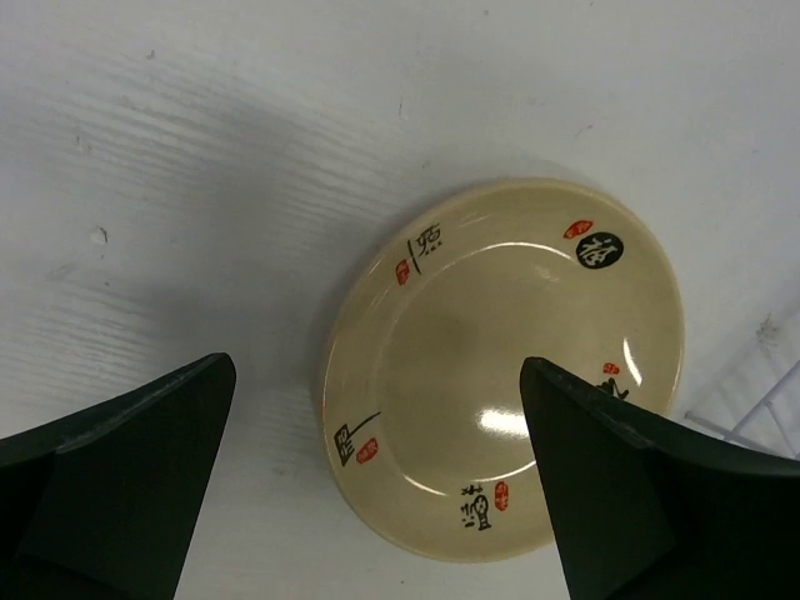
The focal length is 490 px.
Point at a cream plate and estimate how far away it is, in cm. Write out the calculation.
Position in the image: (529, 268)
Edge pixels: (357, 513), (630, 214)
Apparent size = sqrt((630 - 357)^2 + (513 - 214)^2) = 405 px
Actual size ≈ 15.0 cm
Distance from the camera = focal length * actual size / apparent size = 490 * 15.0 / 405 = 18.1 cm
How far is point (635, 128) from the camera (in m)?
0.188
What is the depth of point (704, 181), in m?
0.203
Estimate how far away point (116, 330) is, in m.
0.153
